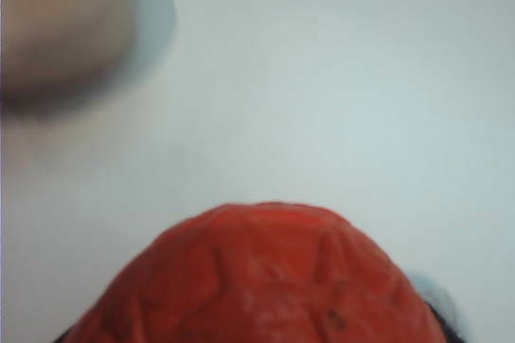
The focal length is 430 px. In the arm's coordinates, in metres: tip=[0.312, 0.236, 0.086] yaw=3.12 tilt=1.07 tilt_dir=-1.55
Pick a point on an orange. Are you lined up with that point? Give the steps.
Orange: at (257, 297)
Going straight down, the gripper lands at: (268, 311)
Error right in the picture: about 0.002 m
Error up in the picture: about -0.002 m
Picture right, in the arm's axes = (cos(yaw), sin(yaw)) = (cos(3.12), sin(3.12)) = (-1.000, 0.022)
Picture up, in the arm's axes = (-sin(yaw), cos(yaw)) = (-0.022, -1.000)
Move = error right * picture right + error up * picture up = 0.002 * (-1.000, 0.022) + (-0.002) * (-0.022, -1.000) = (-0.002, 0.002) m
Target = tip + move = (0.312, 0.236) + (-0.002, 0.002) = (0.310, 0.238) m
Distance to move = sqrt((-0.002)^2 + 0.002^2) = 0.003 m
Lined up (within 0.02 m)? 0.003 < 0.02, so yes
